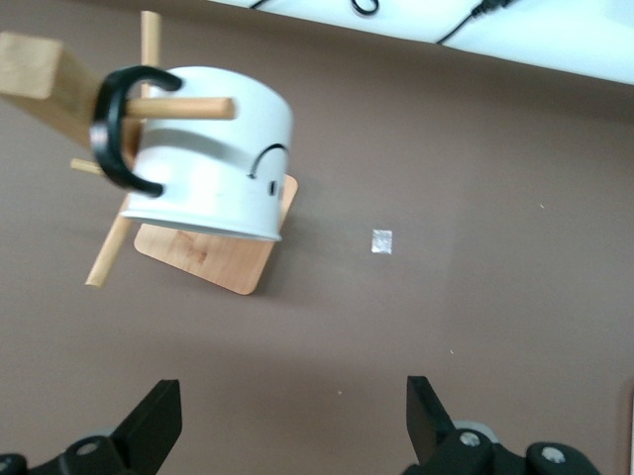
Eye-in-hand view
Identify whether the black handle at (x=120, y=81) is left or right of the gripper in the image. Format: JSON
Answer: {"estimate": "left"}
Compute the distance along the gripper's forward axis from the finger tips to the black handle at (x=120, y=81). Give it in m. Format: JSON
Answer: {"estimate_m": 0.018}
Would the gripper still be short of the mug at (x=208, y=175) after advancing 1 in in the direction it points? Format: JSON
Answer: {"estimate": true}
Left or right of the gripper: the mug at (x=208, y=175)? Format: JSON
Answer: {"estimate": "left"}
